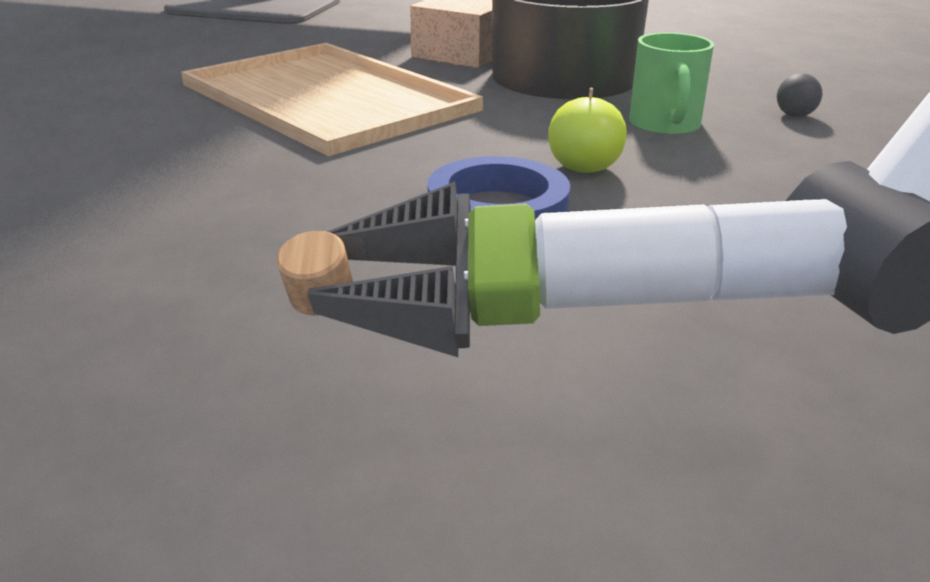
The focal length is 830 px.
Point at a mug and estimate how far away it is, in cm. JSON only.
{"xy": [670, 82], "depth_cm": 76.9}
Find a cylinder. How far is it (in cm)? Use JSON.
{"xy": [312, 266], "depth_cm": 36.9}
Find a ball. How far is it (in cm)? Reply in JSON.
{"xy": [799, 94], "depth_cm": 81.0}
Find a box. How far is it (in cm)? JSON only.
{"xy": [452, 31], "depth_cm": 97.1}
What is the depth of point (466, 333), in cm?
34.7
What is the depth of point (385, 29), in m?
1.131
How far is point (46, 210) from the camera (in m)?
0.635
